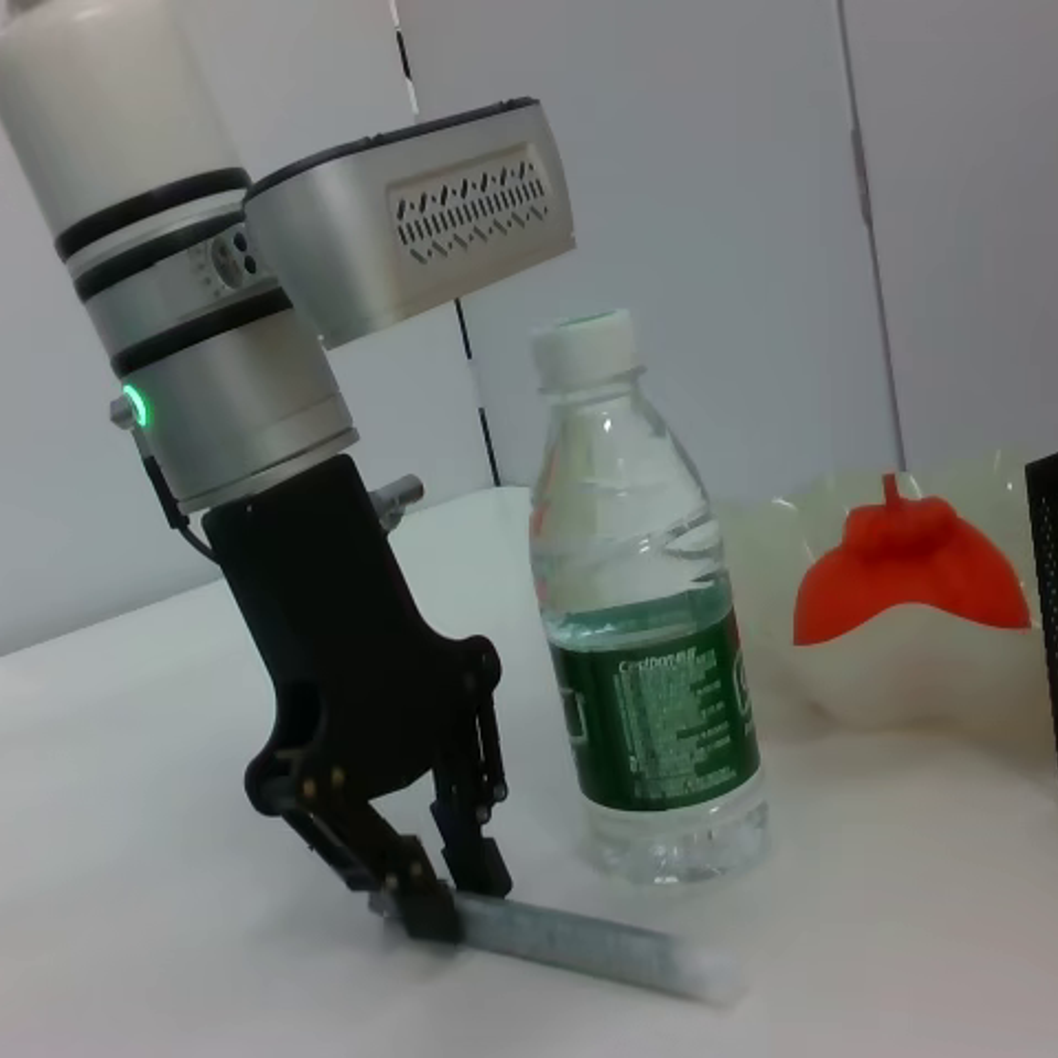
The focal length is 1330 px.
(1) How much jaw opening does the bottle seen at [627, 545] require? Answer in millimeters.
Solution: The width of the bottle seen at [627, 545] is 59 mm.
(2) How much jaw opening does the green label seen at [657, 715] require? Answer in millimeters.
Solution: The width of the green label seen at [657, 715] is 56 mm.
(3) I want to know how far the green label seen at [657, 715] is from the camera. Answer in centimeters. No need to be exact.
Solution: Measured from the camera, the green label seen at [657, 715] is 41 cm away.
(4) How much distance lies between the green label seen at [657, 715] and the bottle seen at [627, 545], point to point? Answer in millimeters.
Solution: The vector from the green label seen at [657, 715] to the bottle seen at [627, 545] has a length of 54 mm.
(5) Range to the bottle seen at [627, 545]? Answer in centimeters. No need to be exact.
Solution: The z-distance from the camera to the bottle seen at [627, 545] is 40 cm.
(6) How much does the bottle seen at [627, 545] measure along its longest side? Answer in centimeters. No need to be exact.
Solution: The real-world length of the bottle seen at [627, 545] comes to approximately 18 cm.
